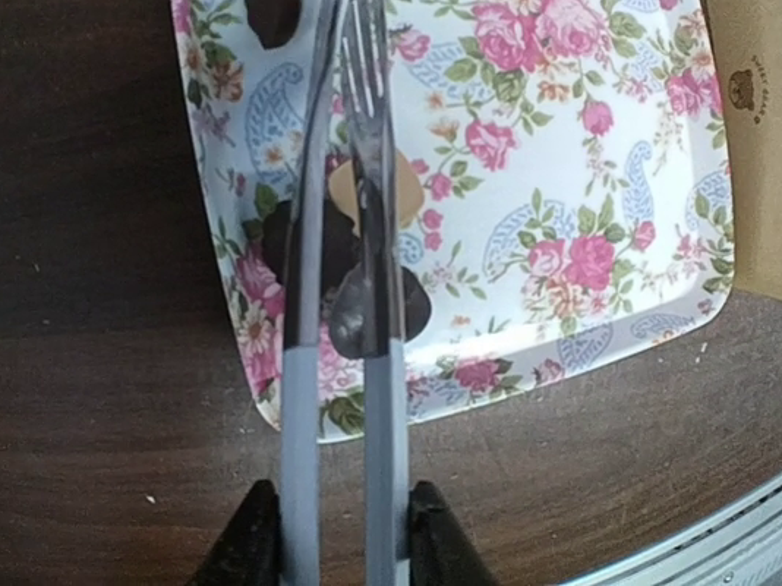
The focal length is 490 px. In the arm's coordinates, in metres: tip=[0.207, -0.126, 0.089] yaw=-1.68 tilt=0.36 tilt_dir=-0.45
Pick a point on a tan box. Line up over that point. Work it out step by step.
Tan box: pixel (750, 50)
Where the gripper would land: (343, 503)
Gap right in the picture ≈ 0.191 m
Gap up in the picture ≈ 0.135 m
Picture right, in the arm's axes = (cos(yaw), sin(yaw)) = (cos(-1.68), sin(-1.68)) = (-0.109, -0.994)
Picture up, in the arm's axes = (-sin(yaw), cos(yaw)) = (0.994, -0.109)
Move = gap right · picture right + gap up · picture up = 0.191 · (-0.109, -0.994) + 0.135 · (0.994, -0.109) = (0.113, -0.205) m
New position = tip + move = (0.207, -0.126) + (0.113, -0.205) = (0.320, -0.331) m
Distance to move = √(0.113² + (-0.205)²) = 0.234 m
Lined up already (within 0.02 m)? 0.234 ≥ 0.02, so no
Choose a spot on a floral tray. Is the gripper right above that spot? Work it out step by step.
Floral tray: pixel (567, 245)
Where the gripper would land: (343, 503)
Gap right in the picture ≈ 0.097 m
Gap up in the picture ≈ 0.046 m
Picture right, in the arm's axes = (cos(yaw), sin(yaw)) = (cos(-1.68), sin(-1.68)) = (-0.109, -0.994)
Picture up, in the arm's axes = (-sin(yaw), cos(yaw)) = (0.994, -0.109)
Move = gap right · picture right + gap up · picture up = 0.097 · (-0.109, -0.994) + 0.046 · (0.994, -0.109) = (0.035, -0.101) m
New position = tip + move = (0.207, -0.126) + (0.035, -0.101) = (0.242, -0.227) m
Distance to move = √(0.035² + (-0.101)²) = 0.107 m
Lined up (within 0.02 m)? 0.107 ≥ 0.02, so no
